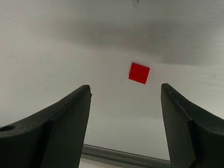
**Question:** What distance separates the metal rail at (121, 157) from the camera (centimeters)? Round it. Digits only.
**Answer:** 26

